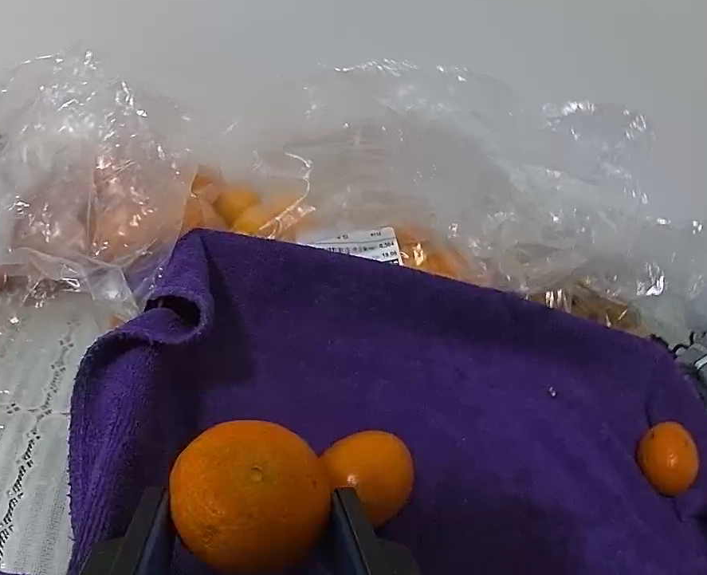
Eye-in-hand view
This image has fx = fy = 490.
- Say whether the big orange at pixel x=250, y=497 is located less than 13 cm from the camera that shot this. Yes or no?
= Yes
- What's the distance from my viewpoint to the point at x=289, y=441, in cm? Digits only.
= 11.0
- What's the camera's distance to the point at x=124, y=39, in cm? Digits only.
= 27.4
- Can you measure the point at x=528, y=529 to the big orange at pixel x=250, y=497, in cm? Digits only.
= 13.4
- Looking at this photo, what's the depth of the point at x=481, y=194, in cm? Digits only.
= 31.0
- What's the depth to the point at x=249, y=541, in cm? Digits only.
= 9.1
